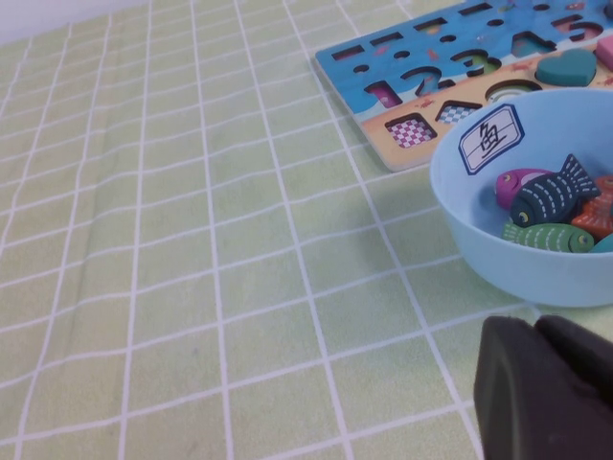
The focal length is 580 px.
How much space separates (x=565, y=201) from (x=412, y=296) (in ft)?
0.284

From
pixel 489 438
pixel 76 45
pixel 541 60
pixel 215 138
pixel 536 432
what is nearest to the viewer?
pixel 536 432

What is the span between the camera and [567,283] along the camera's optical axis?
0.241 metres

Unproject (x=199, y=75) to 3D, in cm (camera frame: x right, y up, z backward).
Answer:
(-9.9, 14.7, -53.4)

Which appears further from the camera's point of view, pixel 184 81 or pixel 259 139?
pixel 184 81

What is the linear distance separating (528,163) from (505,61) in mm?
129

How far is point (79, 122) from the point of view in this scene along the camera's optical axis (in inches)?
20.48

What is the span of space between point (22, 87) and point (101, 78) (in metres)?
0.097

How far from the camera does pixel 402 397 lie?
24.8 cm

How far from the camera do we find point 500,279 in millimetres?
264

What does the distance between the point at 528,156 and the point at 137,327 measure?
23.1 cm

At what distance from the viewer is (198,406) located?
0.268 m

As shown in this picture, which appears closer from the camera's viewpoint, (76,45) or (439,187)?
(439,187)

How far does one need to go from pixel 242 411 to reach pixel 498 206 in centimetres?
17.1

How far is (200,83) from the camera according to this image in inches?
20.50

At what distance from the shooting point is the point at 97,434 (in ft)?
0.883

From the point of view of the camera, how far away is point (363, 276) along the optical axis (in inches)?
11.95

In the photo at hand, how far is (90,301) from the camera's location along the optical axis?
0.337m

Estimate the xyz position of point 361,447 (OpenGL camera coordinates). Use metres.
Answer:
(0.022, -0.085, -0.236)

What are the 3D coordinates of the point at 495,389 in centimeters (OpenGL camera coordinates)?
(3.4, -2.8, -10.6)

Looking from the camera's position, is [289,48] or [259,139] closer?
[259,139]

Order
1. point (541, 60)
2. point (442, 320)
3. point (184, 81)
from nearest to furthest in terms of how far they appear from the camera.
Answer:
point (442, 320), point (541, 60), point (184, 81)

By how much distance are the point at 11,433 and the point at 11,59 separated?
550 millimetres
